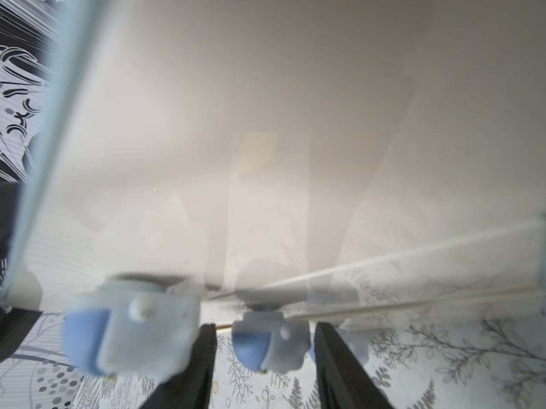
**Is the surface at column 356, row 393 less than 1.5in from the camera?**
no

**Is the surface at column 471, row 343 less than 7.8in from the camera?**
yes

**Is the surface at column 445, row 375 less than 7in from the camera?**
yes

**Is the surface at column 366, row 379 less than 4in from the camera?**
yes

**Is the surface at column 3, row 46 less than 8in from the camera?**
no

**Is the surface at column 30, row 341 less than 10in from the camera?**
no

